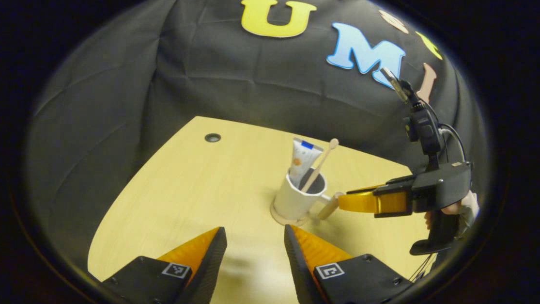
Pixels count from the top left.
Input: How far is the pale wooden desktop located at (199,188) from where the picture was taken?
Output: 33.7 centimeters
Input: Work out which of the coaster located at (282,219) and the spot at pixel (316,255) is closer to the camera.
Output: The spot at pixel (316,255)
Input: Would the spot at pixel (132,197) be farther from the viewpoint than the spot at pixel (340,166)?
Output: Nope
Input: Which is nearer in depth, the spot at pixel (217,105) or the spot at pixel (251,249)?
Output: The spot at pixel (251,249)
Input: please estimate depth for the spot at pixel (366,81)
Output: 56.9 centimeters
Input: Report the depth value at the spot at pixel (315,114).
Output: 74.1 centimeters
